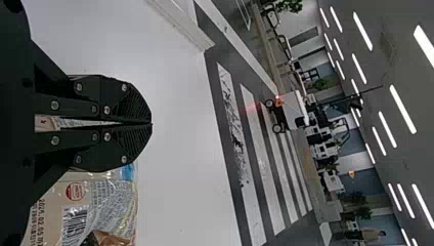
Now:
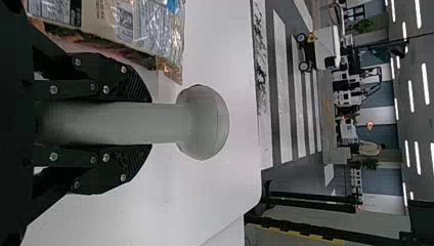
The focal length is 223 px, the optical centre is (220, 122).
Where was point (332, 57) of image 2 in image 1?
[301, 118]
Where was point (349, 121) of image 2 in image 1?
[331, 172]
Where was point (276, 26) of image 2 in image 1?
[245, 97]
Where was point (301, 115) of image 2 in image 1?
[284, 176]
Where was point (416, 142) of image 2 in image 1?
[399, 185]
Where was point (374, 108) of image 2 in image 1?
[350, 155]
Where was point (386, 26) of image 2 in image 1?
[339, 82]
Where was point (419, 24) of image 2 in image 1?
[364, 80]
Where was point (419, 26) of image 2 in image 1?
[365, 82]
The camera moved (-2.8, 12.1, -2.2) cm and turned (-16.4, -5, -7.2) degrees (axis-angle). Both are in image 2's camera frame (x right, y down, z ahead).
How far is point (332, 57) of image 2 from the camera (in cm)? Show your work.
Match in image 1: (301, 118)
Lens distortion: small
Corrected for the turn = (301, 118) rotated by (16.4, 5, 7.2) degrees = (332, 63)
Disparity in y = 63 - 57 = 6 px, too small to triangulate
Estimated depth ~ 402.3 cm
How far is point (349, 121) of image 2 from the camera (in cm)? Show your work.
Match in image 1: (331, 172)
Lens distortion: small
Corrected for the turn = (331, 172) rotated by (16.4, 5, 7.2) degrees = (349, 123)
Disparity in y = 123 - 121 = 2 px, too small to triangulate
Estimated depth ~ 839.4 cm
